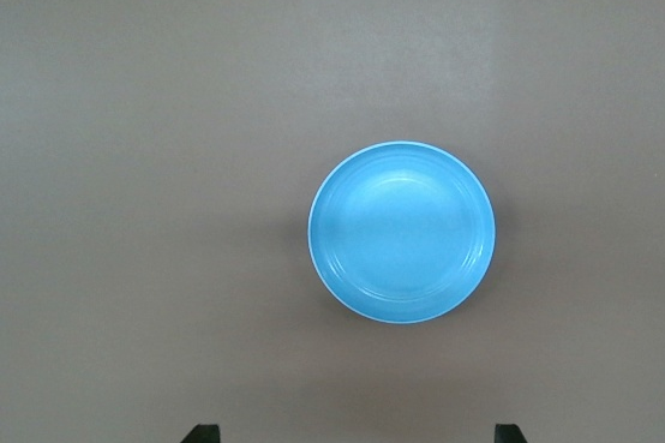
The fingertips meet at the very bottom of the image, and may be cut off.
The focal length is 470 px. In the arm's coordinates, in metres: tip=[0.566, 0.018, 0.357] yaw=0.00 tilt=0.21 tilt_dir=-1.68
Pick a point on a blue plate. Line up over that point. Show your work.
Blue plate: pixel (402, 233)
Going straight down, the gripper lands at: (385, 220)
Gap right in the image ≈ 0.019 m
Gap up in the image ≈ -0.015 m
Image right, in the arm's axes = (cos(yaw), sin(yaw)) = (cos(0.00), sin(0.00)) = (1.000, 0.000)
Image up, in the arm's axes = (-sin(yaw), cos(yaw)) = (0.000, 1.000)
Move = gap right * image right + gap up * image up = 0.019 * (1.000, 0.000) + (-0.015) * (0.000, 1.000) = (0.019, -0.015) m
Goal = tip + move = (0.566, 0.018) + (0.019, -0.015) = (0.585, 0.003) m
Length of the move = sqrt(0.019^2 + (-0.015)^2) = 0.024 m
Already lined up (within 0.02 m)? 0.024 >= 0.02, so no
